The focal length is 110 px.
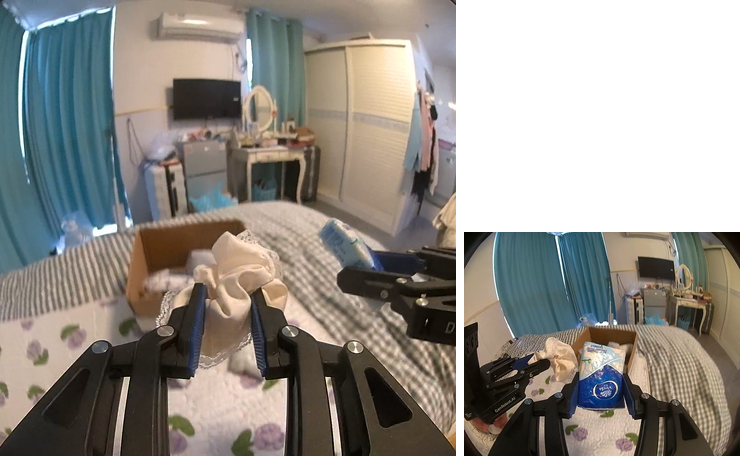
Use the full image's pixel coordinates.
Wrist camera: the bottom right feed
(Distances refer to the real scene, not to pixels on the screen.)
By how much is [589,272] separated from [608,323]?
1.183m

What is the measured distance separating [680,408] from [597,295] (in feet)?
7.308

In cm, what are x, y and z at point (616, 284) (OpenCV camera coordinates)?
(27.6, -120.5, 177.4)

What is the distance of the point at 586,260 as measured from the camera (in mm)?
1571

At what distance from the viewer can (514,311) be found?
2.807 feet

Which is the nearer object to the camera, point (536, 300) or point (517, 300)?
point (517, 300)

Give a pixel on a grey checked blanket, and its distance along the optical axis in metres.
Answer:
(679, 361), 0.338 metres

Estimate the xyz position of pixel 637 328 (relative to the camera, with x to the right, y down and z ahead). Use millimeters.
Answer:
(220, -119, 618)

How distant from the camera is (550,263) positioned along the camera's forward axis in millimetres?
1261

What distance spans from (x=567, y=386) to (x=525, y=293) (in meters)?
1.469

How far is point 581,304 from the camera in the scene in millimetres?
2149

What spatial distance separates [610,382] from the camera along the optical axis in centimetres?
10.6

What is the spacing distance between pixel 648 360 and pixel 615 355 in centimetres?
33.5

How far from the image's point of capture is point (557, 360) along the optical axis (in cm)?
16.2

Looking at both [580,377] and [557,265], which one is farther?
[557,265]

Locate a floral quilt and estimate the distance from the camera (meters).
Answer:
(584, 430), 0.234 meters

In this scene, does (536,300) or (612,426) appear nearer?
(612,426)

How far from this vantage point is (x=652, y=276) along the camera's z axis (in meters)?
1.463

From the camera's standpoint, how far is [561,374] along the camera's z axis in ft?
0.538

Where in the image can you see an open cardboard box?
(633, 342)
